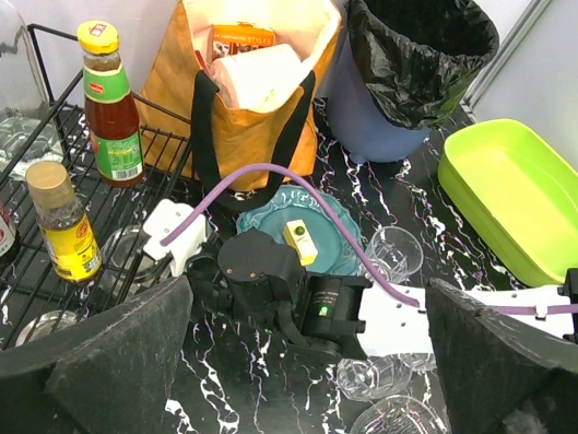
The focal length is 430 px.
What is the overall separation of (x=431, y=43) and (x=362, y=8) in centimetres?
23.8

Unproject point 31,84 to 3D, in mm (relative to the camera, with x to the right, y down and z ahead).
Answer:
(-257, -132, 438)

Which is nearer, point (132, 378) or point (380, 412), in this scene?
point (132, 378)

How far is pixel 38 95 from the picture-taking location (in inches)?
17.87

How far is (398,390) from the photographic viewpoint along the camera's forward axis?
0.597 m

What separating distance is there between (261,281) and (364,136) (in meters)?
0.473

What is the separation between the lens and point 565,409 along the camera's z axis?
0.064m

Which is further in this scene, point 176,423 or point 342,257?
point 342,257

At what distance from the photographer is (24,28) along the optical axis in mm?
401

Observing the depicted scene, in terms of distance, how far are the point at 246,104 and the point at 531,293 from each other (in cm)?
42.6

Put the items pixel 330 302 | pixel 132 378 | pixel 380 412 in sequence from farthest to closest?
pixel 380 412
pixel 330 302
pixel 132 378

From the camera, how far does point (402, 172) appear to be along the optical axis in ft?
2.795

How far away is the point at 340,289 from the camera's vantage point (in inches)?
16.63

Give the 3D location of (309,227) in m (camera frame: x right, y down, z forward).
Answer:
(0.035, 0.019, 0.714)

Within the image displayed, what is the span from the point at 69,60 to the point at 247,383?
0.559 metres

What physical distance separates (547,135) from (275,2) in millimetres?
661

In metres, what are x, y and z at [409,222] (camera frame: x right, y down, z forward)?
(0.224, 0.010, 0.782)

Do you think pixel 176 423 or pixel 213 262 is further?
pixel 176 423

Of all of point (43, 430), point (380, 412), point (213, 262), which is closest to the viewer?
point (43, 430)

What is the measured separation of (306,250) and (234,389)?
0.722 feet

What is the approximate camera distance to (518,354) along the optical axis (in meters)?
0.079

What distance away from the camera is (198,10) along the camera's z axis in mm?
626

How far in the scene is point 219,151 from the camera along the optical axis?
0.572 m
